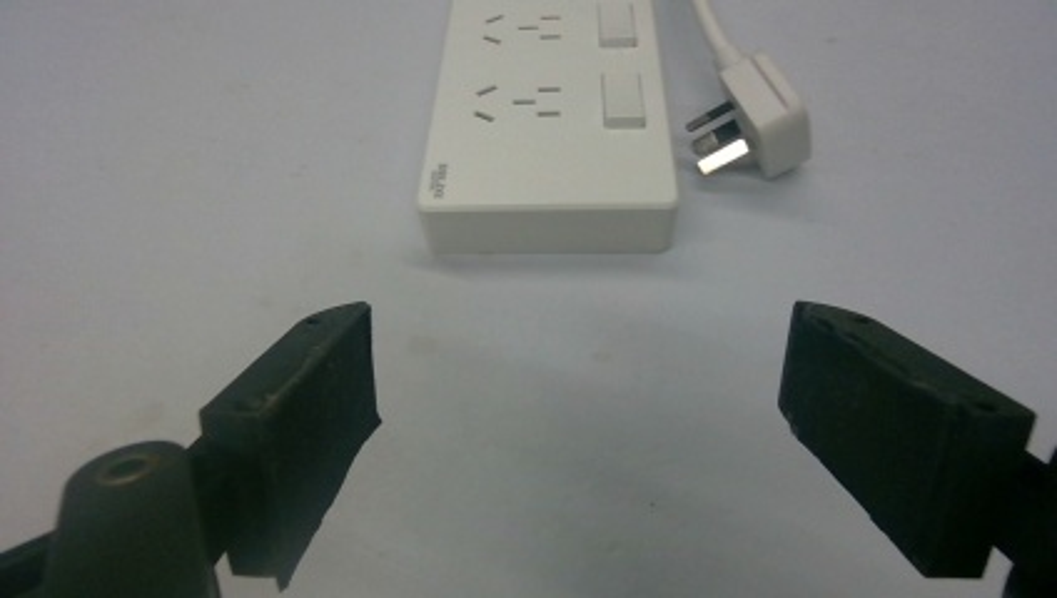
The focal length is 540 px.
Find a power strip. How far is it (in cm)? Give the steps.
Location: (549, 173)
Edges: (432, 127), (666, 127)
Size in the image = 666 - 432 = 234 px
True size: about 8.2 cm
Distance from the camera = focal length * true size / size in the image = 540 * 8.2 / 234 = 18.9 cm
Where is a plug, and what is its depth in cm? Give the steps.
Location: (759, 125)
Edges: (729, 64), (763, 174)
Size in the image = sqrt((763 - 729)^2 + (174 - 64)^2) = 115 px
True size: about 4.0 cm
Distance from the camera = focal length * true size / size in the image = 540 * 4.0 / 115 = 18.8 cm
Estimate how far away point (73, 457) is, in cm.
16.5
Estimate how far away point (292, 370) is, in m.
0.073
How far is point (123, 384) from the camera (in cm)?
17.6
